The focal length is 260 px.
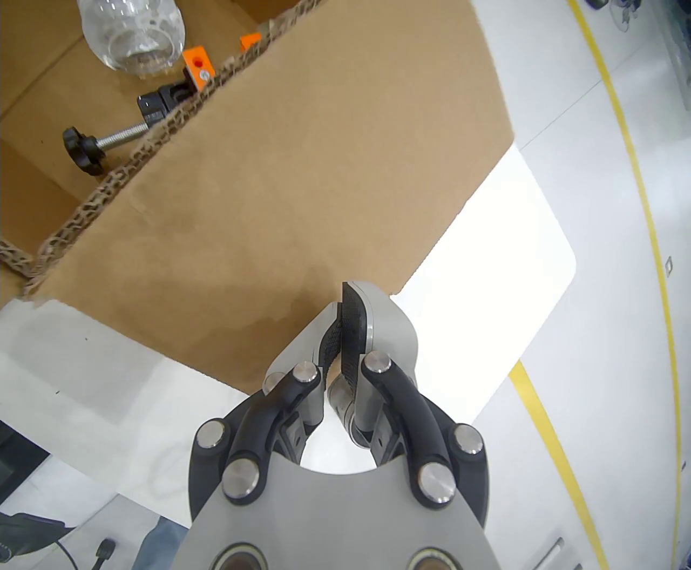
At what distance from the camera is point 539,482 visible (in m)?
1.438

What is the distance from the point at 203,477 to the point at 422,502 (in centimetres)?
13.2

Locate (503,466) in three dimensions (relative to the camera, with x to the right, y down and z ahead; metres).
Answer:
(0.785, 0.907, 1.303)

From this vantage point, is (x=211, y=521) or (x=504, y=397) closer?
(x=211, y=521)

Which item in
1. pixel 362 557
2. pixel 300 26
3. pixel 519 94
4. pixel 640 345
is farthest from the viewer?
pixel 640 345

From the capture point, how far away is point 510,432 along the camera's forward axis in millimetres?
1308

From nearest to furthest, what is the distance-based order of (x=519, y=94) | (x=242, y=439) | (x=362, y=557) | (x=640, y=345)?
(x=362, y=557), (x=242, y=439), (x=519, y=94), (x=640, y=345)

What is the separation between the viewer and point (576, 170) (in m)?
1.343

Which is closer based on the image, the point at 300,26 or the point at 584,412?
the point at 300,26

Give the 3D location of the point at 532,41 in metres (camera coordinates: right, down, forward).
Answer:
(0.908, -1.206, 1.179)

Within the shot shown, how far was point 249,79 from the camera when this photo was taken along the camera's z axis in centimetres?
27.7

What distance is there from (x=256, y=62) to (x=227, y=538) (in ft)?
1.324

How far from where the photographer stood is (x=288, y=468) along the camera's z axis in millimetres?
156

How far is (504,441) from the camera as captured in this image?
4.258 feet

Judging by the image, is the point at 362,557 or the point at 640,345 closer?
the point at 362,557

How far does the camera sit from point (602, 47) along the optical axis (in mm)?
1379

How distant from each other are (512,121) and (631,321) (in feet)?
5.185

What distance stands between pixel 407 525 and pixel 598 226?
1.981m

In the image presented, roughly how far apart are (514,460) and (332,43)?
1.805 m

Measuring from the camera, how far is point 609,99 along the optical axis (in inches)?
55.70

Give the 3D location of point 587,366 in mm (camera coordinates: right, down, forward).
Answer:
(1406, 475, 1500)

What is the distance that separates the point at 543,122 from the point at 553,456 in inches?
71.39

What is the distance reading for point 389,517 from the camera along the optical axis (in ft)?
0.445
